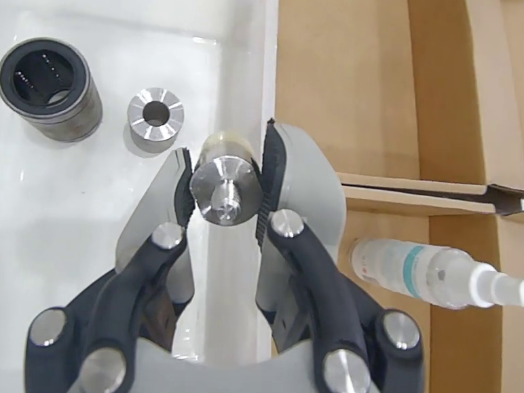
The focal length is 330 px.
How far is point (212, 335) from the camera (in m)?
0.254
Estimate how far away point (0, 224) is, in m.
0.230
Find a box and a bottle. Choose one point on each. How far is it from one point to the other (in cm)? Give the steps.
Box: at (495, 382), depth ≈ 24.6 cm
Bottle: at (427, 270), depth ≈ 21.5 cm
Offset across the image ≈ 13.7 cm
Depth offset = 24.6 - 21.5 = 3.1 cm
Distance = sqrt(offset across the image^2 + depth offset^2) = sqrt(13.7^2 + 3.1^2) = 14.0 cm
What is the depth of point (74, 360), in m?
0.066
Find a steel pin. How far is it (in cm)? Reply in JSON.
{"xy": [222, 199], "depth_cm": 10.6}
